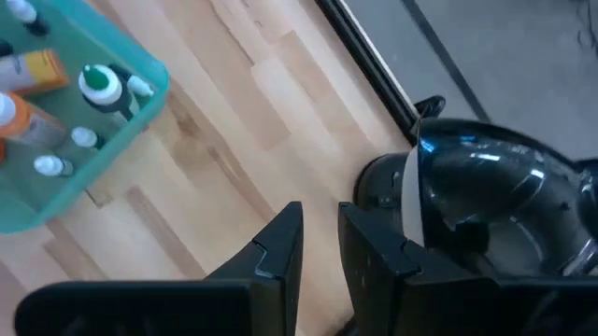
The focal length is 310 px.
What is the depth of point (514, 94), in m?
1.76
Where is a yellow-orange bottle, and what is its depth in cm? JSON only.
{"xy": [30, 127], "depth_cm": 24.6}
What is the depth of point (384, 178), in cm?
38.8
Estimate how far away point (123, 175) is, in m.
0.32
